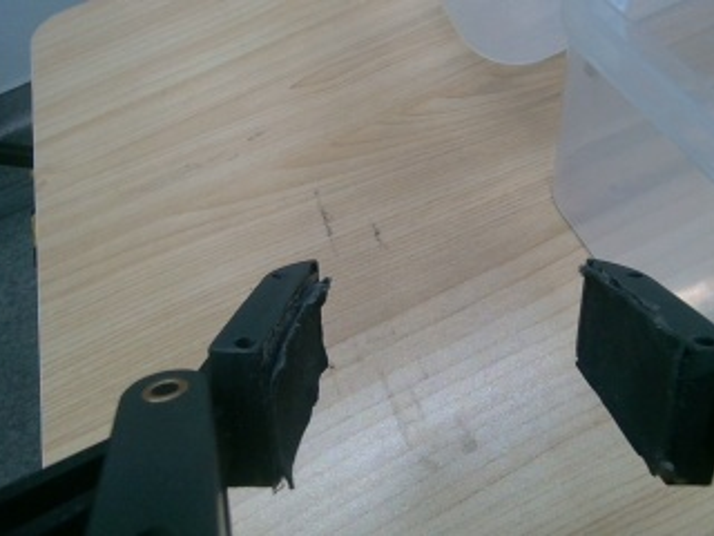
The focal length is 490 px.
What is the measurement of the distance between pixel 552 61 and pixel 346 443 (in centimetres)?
22.0

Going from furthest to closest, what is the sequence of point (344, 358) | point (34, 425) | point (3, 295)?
point (3, 295) > point (34, 425) > point (344, 358)

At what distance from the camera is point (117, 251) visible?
265 millimetres

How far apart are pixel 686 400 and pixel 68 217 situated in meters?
0.306

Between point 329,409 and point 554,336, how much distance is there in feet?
0.313

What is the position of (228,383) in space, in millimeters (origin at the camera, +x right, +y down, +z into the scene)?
(-19, 17, 74)

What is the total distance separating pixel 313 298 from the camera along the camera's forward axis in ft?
0.316

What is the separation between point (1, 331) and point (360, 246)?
116.2 centimetres

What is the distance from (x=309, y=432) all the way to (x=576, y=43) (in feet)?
0.546

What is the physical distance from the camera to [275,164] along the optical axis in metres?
0.266

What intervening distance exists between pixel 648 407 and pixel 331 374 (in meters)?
0.143

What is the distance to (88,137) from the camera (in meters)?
0.314

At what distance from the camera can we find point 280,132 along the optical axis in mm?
276

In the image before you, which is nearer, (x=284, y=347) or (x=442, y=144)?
(x=284, y=347)

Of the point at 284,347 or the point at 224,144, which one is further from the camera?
the point at 224,144

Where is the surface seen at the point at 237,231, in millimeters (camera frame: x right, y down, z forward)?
(-60, -19, 252)

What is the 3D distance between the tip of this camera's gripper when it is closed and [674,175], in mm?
83

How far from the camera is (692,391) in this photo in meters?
0.067

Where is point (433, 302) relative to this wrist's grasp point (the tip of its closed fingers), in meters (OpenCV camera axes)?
(0.013, 0.008, 0.095)

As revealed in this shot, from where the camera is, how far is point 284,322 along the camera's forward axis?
8.4cm

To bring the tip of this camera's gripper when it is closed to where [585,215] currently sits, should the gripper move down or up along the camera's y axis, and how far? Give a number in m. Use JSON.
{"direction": "up", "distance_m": 0.029}

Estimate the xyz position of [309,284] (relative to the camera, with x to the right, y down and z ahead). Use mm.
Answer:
(-10, 3, 100)

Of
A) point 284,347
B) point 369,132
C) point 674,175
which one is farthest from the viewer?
point 369,132

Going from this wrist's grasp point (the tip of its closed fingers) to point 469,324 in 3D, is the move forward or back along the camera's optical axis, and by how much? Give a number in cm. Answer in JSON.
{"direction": "forward", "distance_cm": 8.6}

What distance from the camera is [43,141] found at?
322mm

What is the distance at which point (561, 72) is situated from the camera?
0.248m

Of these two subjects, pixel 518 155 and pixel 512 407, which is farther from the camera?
pixel 518 155
